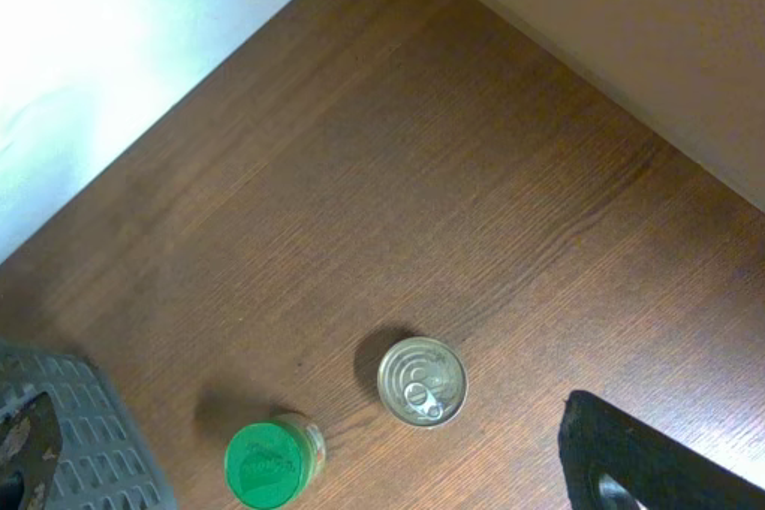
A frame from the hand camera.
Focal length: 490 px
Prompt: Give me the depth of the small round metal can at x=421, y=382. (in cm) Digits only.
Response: 41.6

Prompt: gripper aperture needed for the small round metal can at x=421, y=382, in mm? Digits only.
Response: 73

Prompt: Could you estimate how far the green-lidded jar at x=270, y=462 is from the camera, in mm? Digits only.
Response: 379

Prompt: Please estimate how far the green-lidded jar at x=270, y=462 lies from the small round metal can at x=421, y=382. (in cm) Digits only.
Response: 14.2

